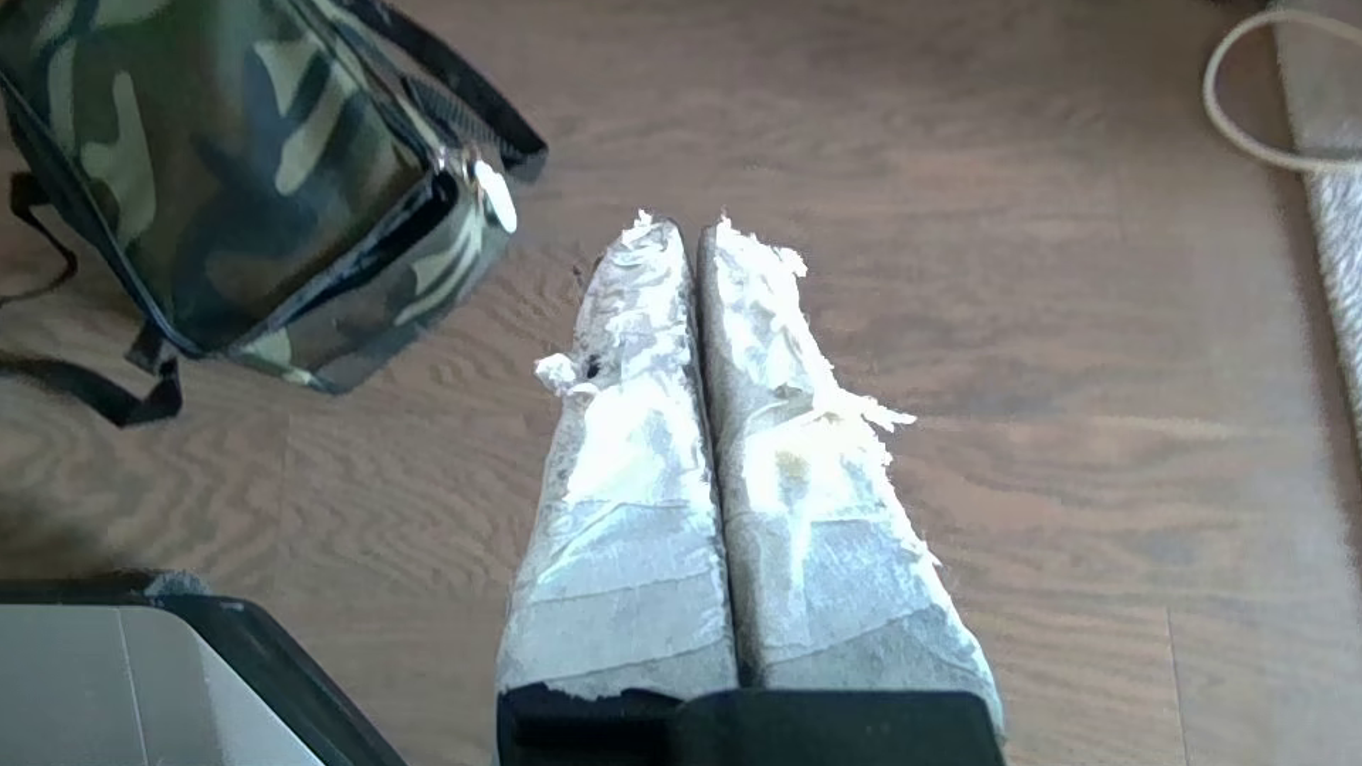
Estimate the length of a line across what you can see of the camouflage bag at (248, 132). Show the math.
Real size ≈ 40.8 cm
Endpoints: (9, 374), (379, 0)
Apparent size = √((379 − 9)² + (374 − 0)²) = 526 px
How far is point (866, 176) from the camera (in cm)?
69.7
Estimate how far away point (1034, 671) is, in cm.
60.4
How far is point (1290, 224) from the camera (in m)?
0.670
